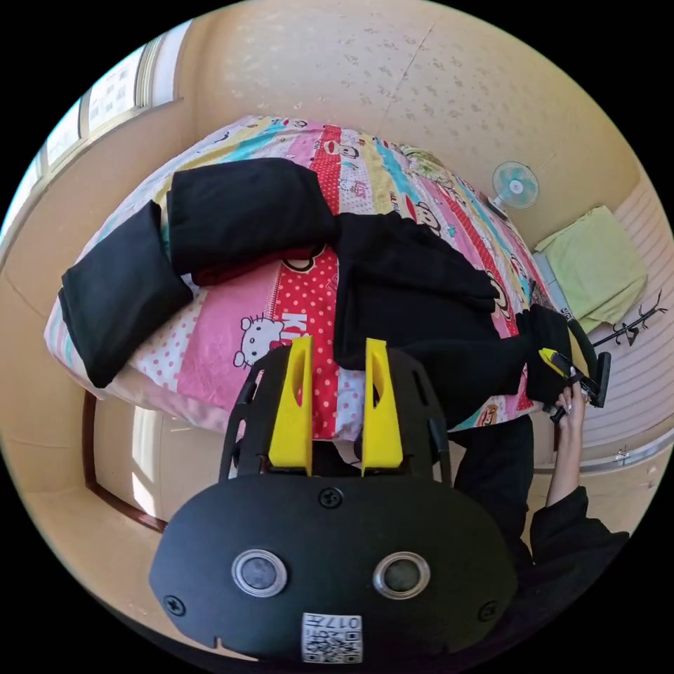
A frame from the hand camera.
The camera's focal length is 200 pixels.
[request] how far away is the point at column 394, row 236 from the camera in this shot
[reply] Around 0.57 m.
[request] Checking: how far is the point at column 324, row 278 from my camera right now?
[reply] 0.48 m from the camera.
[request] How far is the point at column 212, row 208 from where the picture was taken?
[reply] That's 0.34 m.
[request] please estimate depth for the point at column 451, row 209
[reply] Around 0.93 m.
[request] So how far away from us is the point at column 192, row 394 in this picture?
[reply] Somewhere near 0.31 m.
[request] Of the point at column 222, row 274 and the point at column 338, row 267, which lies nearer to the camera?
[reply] The point at column 222, row 274 is nearer.
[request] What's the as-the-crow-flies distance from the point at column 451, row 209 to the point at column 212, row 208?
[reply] Close to 1.24 m.
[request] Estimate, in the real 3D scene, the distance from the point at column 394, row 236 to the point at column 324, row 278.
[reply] 0.30 m
